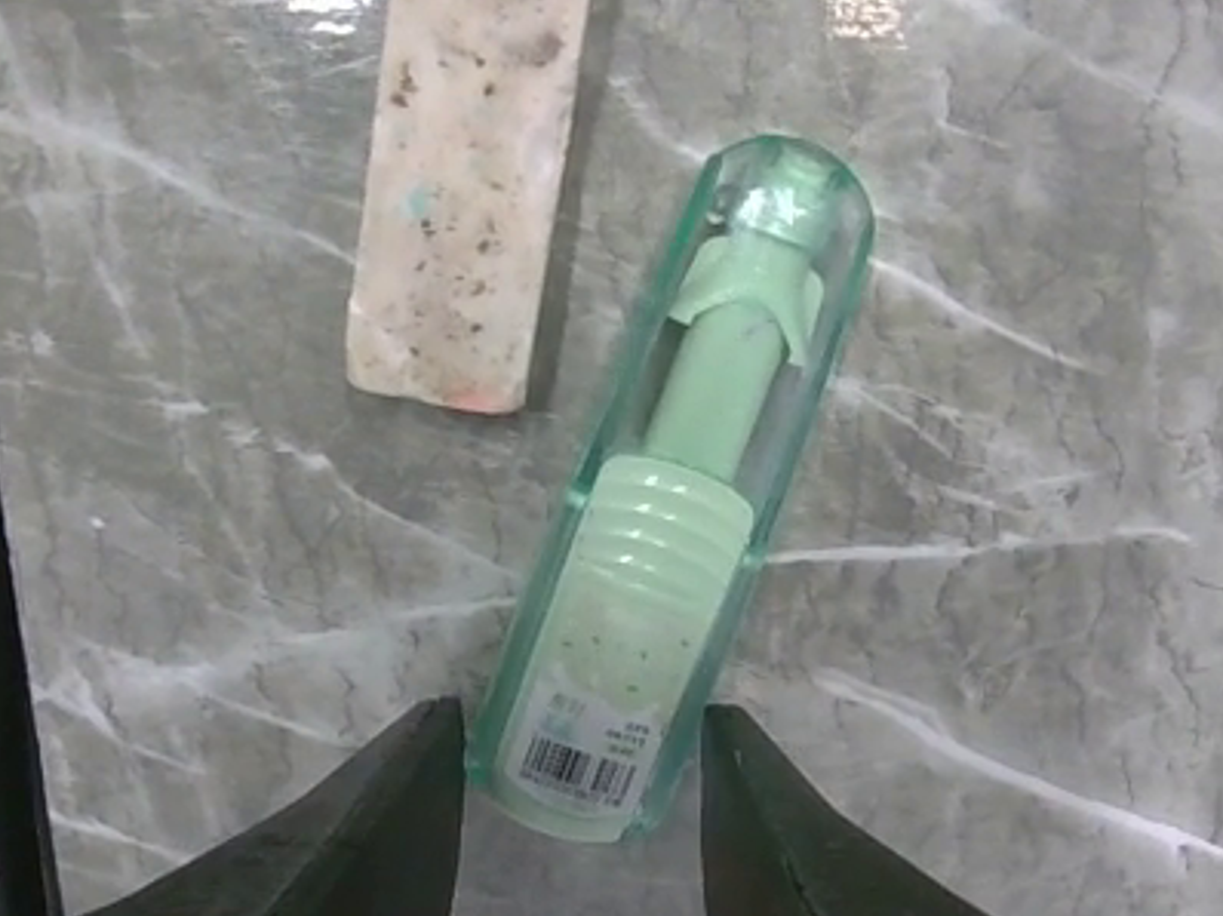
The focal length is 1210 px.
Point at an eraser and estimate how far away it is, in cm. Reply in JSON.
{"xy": [480, 133], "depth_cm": 12.5}
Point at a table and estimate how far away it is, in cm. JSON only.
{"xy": [1150, 311], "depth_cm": 14.3}
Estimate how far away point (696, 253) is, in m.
0.136
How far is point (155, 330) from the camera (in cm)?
14.3
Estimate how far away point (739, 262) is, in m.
0.133
